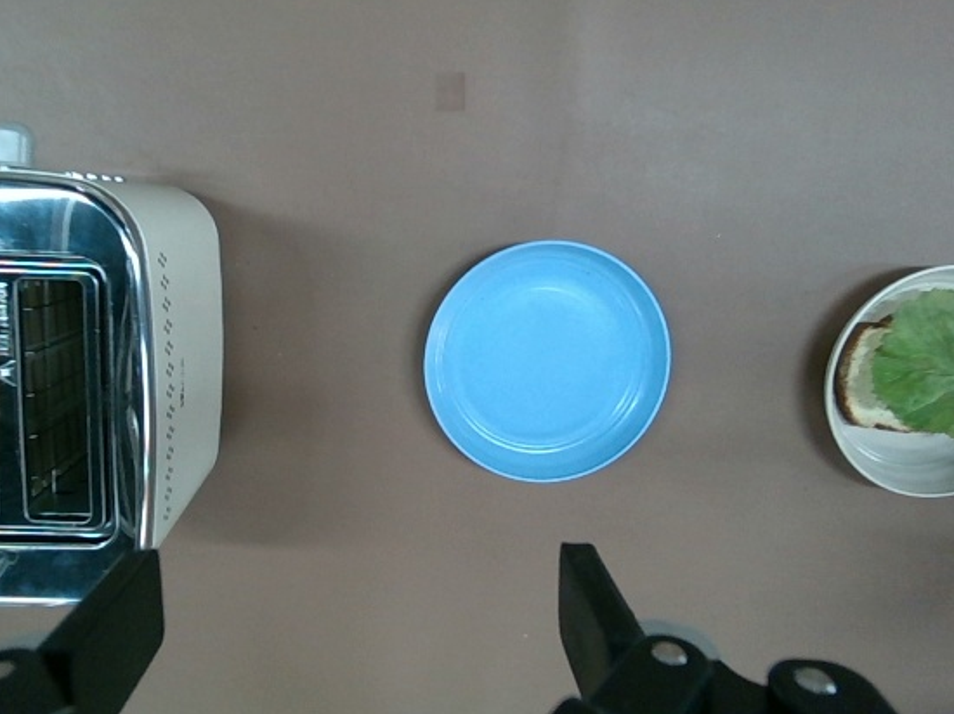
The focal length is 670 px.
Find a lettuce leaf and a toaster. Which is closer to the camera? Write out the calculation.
Lettuce leaf: at (916, 352), depth ≈ 51.6 cm
Toaster: at (92, 269), depth ≈ 35.6 cm
Depths: 35.6 < 51.6
Answer: toaster
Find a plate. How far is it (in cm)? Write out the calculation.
Location: (547, 347)
Edge pixels: (425, 361), (670, 361)
Size in the image = 670 − 425 = 245 px
Actual size ≈ 19.7 cm
Depth = focal length × actual size ÷ size in the image = 670 × 19.7 ÷ 245 = 53.9 cm
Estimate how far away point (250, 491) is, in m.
0.568
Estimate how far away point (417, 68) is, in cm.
52.0
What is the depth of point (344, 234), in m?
0.538
